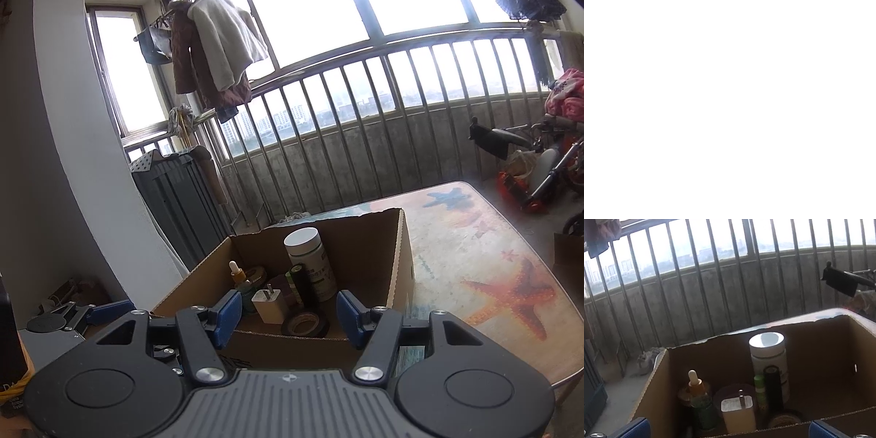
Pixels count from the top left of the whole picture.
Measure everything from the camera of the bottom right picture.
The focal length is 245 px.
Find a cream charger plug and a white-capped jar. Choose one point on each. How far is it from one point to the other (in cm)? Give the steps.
Cream charger plug: at (739, 414), depth ≈ 33.0 cm
White-capped jar: at (769, 357), depth ≈ 34.5 cm
Offset in the image plane ≈ 9.0 cm
Depth offset = 34.5 − 33.0 = 1.5 cm
Straight-line distance = √(offset in the image plane² + depth offset²) = √(9.0² + 1.5²) = 9.1 cm
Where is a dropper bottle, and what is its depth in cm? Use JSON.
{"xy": [698, 399], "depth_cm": 34.6}
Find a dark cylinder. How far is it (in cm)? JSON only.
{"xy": [774, 386], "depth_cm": 34.9}
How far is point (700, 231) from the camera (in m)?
1.637
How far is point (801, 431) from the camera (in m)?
0.197
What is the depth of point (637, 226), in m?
1.553
